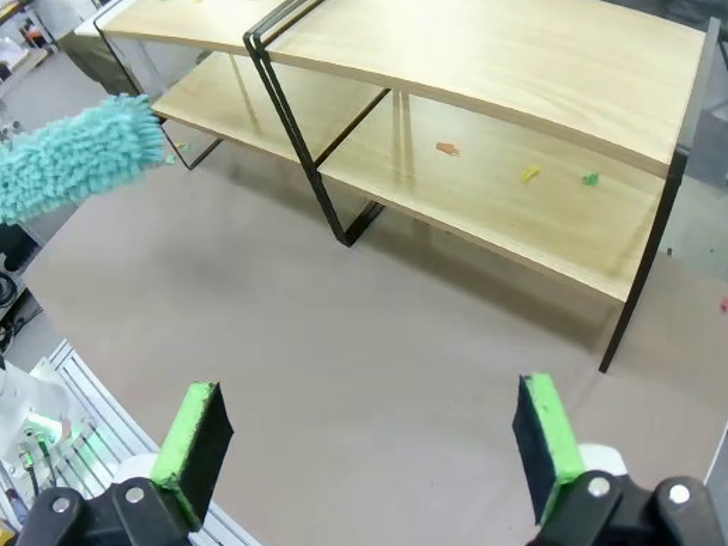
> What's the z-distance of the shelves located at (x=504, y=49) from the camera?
Approximately 15.3 inches.
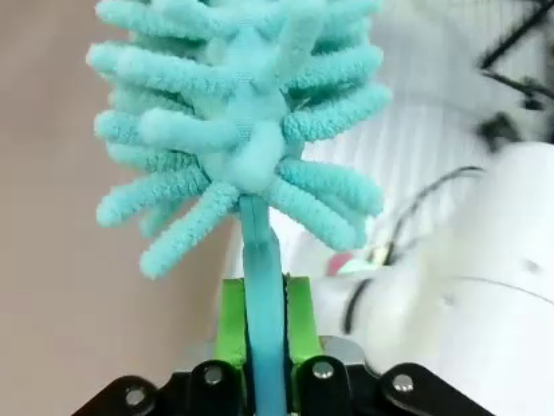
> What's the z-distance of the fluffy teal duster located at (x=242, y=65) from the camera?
Approximately 4.0 inches.
